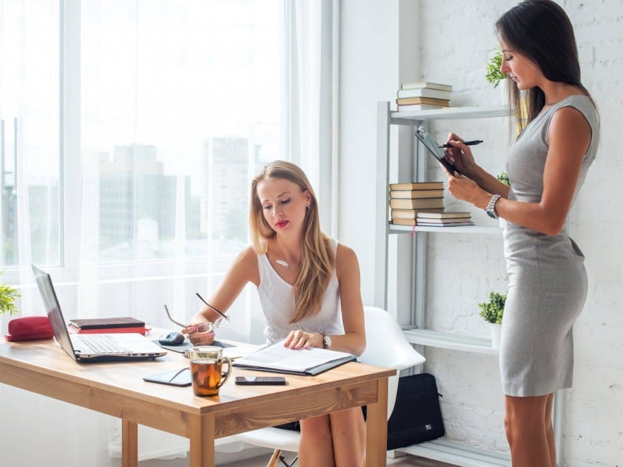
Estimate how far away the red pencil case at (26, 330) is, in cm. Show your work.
Edge pixels: (5, 335), (53, 332)
Actual span across the line of sight ≈ 13.8 cm
Span in the image = √((53 - 5)² + (335 - 332)²) = 48 px
Focal length ≈ 820 px
Depth = focal length × actual span / span in the image = 820 × 13.8 / 48 = 235.8 cm
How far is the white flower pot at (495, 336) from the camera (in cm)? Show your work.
Edge pixels: (495, 323), (495, 349)
Actual span across the line of sight ≈ 10.1 cm
Span in the image = 349 - 323 = 26 px
Depth = focal length × actual span / span in the image = 820 × 10.1 / 26 = 318.5 cm
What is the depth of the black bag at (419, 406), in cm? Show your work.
Edge pixels: (415, 374), (415, 445)
Actual span across the line of sight ≈ 30.3 cm
Span in the image = 445 - 374 = 71 px
Depth = focal length × actual span / span in the image = 820 × 30.3 / 71 = 349.9 cm
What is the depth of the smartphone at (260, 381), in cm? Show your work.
Edge pixels: (234, 380), (286, 381)
Actual span across the line of sight ≈ 11.0 cm
Span in the image = √((286 - 234)² + (381 - 380)²) = 52 px
Depth = focal length × actual span / span in the image = 820 × 11.0 / 52 = 173.5 cm
